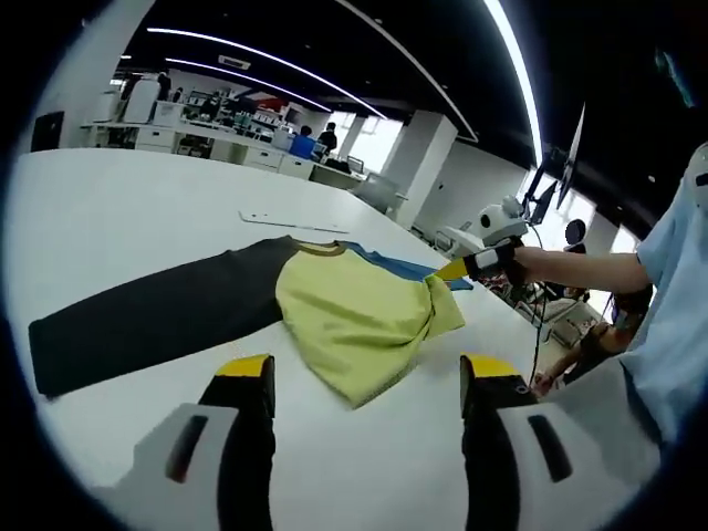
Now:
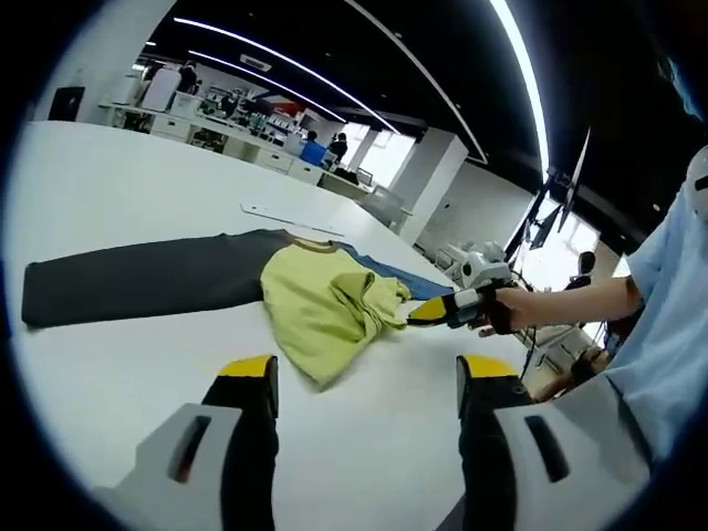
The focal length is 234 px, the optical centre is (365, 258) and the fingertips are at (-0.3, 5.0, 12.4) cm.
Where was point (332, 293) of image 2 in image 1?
[349, 300]
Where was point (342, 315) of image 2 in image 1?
[363, 323]
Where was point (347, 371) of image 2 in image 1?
[377, 381]
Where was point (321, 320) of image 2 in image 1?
[344, 331]
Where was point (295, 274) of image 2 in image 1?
[310, 285]
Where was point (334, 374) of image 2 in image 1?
[366, 388]
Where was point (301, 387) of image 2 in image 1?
[335, 406]
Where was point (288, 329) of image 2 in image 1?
[314, 347]
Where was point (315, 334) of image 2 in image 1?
[342, 348]
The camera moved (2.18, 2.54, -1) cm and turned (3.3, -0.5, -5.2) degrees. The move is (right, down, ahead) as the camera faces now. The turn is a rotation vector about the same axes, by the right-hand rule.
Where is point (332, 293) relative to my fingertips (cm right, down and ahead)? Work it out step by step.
In image 1: (349, 300)
Lens distortion: small
Without the rotation = (349, 300) rotated by (-3.3, 0.5, 5.2) degrees = (346, 312)
Parallax in y = 312 - 293 = 19 px
Pixels from centre = 312 - 258 = 54 px
Depth = (focal length * move down - pixels from centre * move ahead) / parallax = (234 * 2.54 - 54 * (-1)) / 19 = (594.36 - (-54)) / 19 = 648.36 / 19 = 34.1 cm
Right of the camera = (x - centre x) * depth / focal length = (332 - 365) * 34.1 / 234 = -4.8 cm
Down from the camera = (y - centre y) * depth / focal length = (293 - 258) * 34.1 / 234 = 5.1 cm
From the fingertips = (right, down, depth) - fingertips = (-4.8, 5.1, 34.1) - (-0.3, 5.0, 12.4) = (-4.5, 0.1, 21.7) cm
If I closed now, would that point be between the fingertips? no
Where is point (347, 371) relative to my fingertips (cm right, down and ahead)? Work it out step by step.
In image 1: (377, 381)
Lens distortion: too large to triangulate
Estimated depth ≈ 22.5 cm
Right of the camera ≈ -1.9 cm
Down from the camera ≈ 11.8 cm
From the fingertips = (right, down, depth) - fingertips = (-1.9, 11.8, 22.5) - (-0.3, 5.0, 12.4) = (-1.6, 6.8, 10.1) cm
If I closed now, would that point be between the fingertips? no
